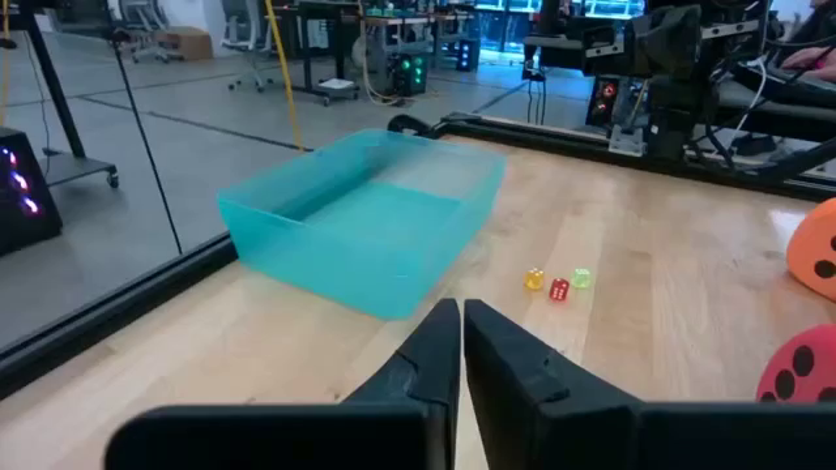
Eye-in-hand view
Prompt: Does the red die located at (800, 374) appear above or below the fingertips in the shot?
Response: The red die located at (800, 374) appears below the fingertips in the shot.

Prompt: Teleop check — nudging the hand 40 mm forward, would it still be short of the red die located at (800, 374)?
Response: Yes.

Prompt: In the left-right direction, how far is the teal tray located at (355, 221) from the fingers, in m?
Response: Roughly 0.081 m left for the teal tray located at (355, 221).

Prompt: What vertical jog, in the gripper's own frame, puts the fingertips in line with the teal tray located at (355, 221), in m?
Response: The gripper's vertical error to the teal tray located at (355, 221), expressed in its own frame, is 0.079 m down.

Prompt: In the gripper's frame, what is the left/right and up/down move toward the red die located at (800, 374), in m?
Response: Aligning the claw with the red die located at (800, 374) in the tool frame takes 0.193 m right and 0.090 m down.

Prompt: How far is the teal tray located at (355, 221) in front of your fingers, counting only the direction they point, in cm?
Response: About 33.0 cm.

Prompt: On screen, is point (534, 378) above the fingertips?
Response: No.

